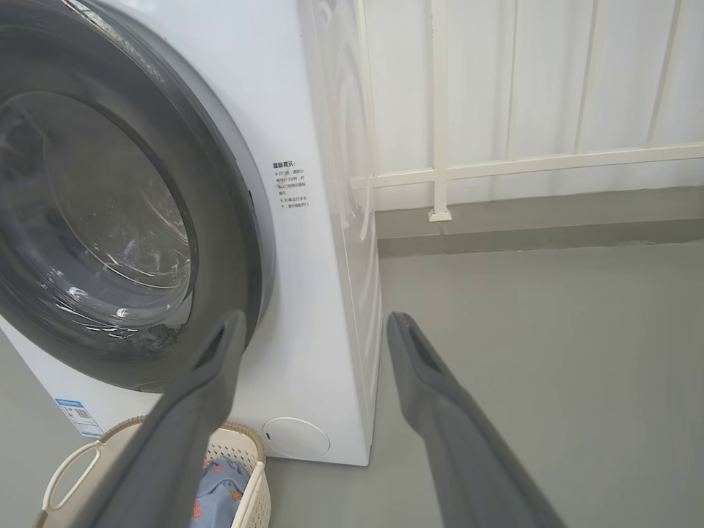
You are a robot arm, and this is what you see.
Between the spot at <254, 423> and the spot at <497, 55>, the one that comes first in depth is the spot at <254, 423>.
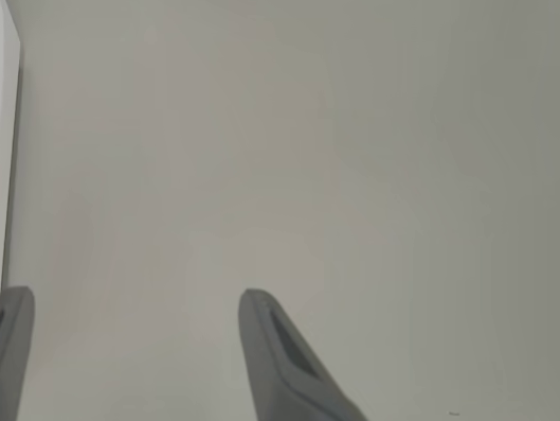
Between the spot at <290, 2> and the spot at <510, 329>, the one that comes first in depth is the spot at <510, 329>.
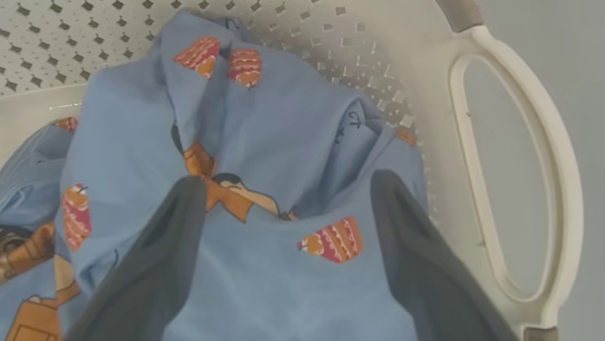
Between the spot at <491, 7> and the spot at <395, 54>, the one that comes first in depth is the spot at <395, 54>.
